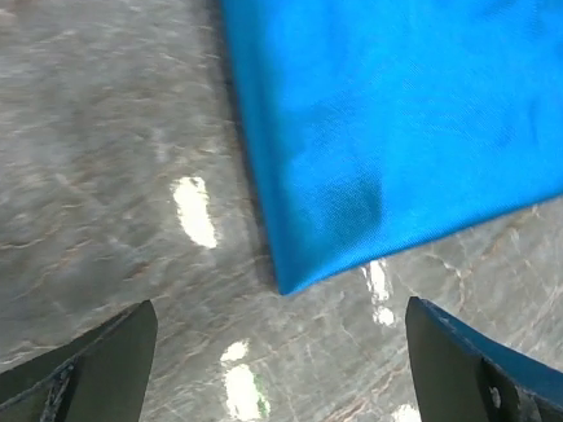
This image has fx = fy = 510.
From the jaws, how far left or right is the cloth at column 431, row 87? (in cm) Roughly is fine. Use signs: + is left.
-6

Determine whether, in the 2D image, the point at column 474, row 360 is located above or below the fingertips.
below

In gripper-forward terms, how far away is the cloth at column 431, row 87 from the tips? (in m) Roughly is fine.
0.08

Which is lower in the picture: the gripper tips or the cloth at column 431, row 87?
the gripper tips

